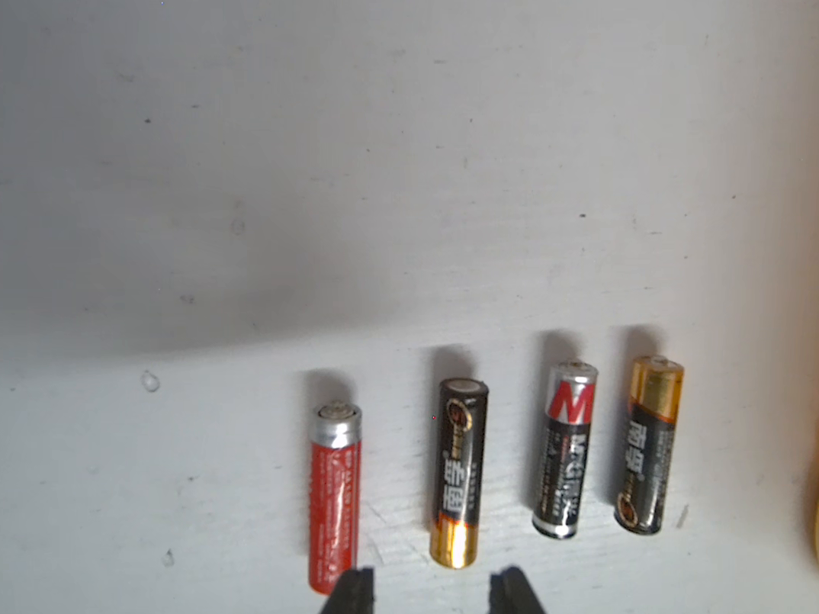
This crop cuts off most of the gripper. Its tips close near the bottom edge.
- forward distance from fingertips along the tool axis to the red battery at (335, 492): 3.8 cm
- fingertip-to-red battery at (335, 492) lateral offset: 2.7 cm to the left
